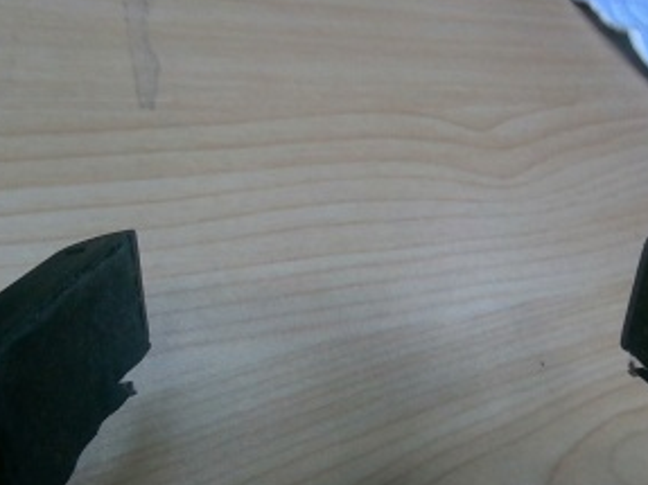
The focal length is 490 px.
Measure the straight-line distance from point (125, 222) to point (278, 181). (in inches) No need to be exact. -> About 2 inches.
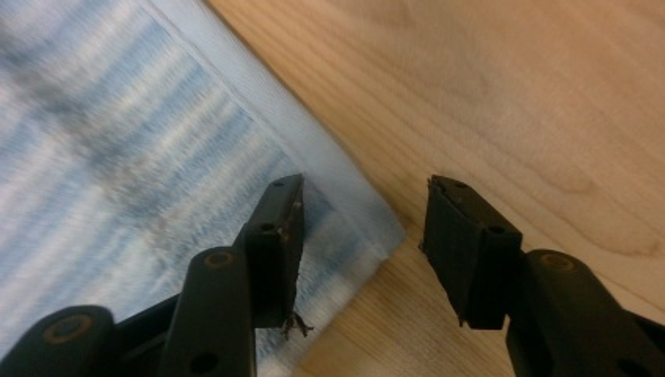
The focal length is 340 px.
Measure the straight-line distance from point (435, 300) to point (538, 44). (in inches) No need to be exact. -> About 4 inches.
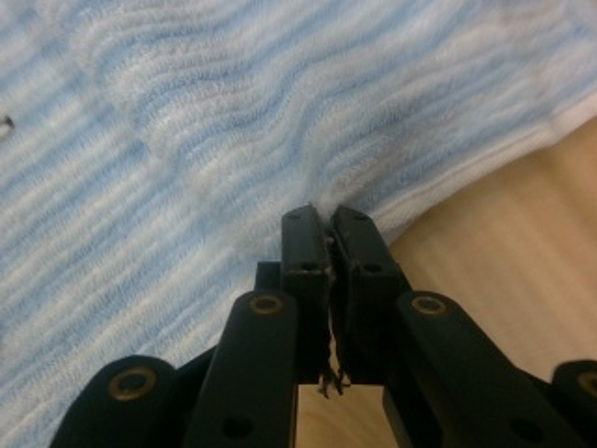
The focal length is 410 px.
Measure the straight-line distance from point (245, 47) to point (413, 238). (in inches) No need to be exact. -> About 4 inches.
